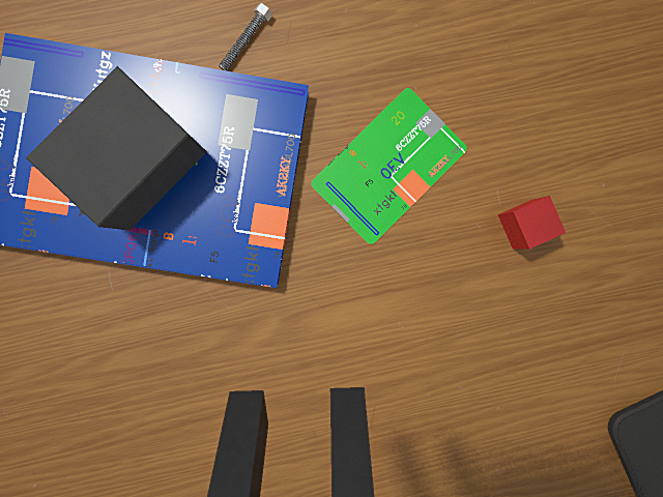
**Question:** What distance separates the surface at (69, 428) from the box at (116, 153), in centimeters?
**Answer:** 17.1 centimetres.

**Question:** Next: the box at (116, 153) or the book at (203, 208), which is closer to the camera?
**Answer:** The box.

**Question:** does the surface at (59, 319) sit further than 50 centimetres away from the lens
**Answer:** No.

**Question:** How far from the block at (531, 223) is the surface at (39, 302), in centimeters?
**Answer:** 29.4 centimetres.

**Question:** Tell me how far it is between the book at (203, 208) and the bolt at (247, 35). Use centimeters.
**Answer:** 10.7 centimetres.

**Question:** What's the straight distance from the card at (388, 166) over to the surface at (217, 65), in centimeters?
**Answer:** 12.1 centimetres.

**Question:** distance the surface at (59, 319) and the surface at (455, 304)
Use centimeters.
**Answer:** 24.0 centimetres.

